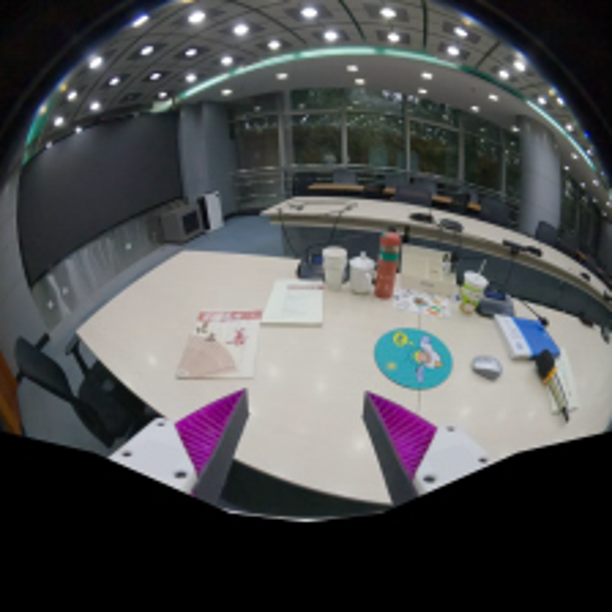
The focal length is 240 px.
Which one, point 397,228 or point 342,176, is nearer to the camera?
point 397,228

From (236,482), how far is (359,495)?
1.009 m

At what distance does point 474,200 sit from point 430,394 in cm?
475.7

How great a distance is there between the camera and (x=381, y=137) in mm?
3962

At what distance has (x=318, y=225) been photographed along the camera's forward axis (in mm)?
1965

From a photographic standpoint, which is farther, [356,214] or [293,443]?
[356,214]

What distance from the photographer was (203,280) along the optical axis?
3.202 ft

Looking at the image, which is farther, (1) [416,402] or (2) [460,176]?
(2) [460,176]

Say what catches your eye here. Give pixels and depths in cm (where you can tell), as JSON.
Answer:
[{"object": "big white table", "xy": [301, 370], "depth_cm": 56.0}, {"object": "pen", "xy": [555, 383]}, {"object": "pink booklet", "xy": [222, 342], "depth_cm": 64.3}, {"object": "white sheet", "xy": [293, 304], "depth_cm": 77.3}, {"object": "round blue mouse mat", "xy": [413, 356], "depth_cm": 56.7}, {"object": "red bottle", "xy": [389, 263], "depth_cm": 72.8}]

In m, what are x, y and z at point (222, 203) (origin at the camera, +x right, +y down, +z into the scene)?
(-1.857, -2.256, 4.743)

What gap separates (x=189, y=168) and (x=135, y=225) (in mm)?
1664

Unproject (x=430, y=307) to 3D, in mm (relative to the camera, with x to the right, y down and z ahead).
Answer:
(425, 7, 744)

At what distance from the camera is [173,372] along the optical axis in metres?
0.548

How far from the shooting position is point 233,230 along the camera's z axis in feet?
13.551

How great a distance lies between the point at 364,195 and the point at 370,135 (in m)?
2.744

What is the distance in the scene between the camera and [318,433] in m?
0.421

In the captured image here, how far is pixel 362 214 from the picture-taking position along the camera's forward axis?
1828 mm

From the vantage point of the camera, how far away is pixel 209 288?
0.911 m
